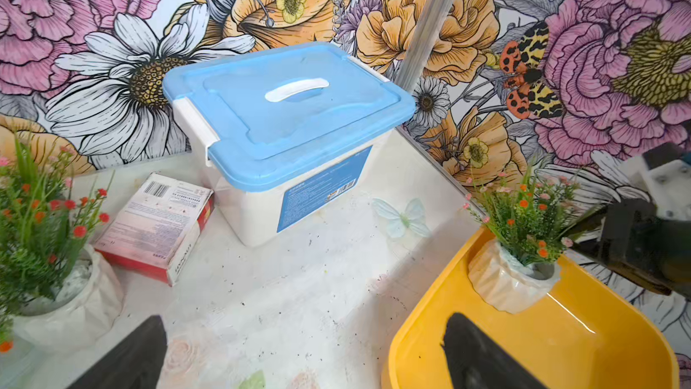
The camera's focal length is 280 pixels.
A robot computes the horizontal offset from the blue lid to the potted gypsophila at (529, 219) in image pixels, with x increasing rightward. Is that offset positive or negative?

positive

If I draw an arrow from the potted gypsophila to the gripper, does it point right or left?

left

